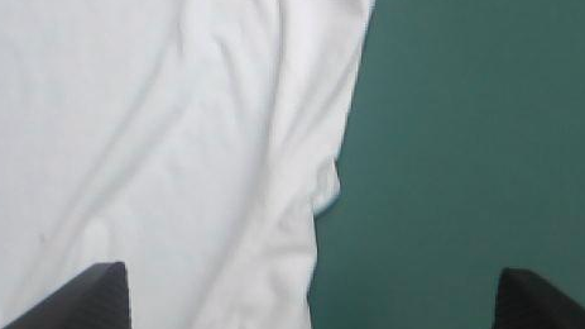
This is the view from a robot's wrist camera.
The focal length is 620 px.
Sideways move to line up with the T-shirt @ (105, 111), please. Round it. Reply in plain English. Estimate: 13 centimeters left.
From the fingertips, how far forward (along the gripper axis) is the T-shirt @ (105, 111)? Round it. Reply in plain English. Something like 29 centimeters.
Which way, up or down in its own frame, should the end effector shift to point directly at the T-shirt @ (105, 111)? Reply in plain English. Move the gripper down.
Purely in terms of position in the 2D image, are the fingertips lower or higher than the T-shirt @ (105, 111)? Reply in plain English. In the 2D image, the fingertips appear lower than the T-shirt @ (105, 111).
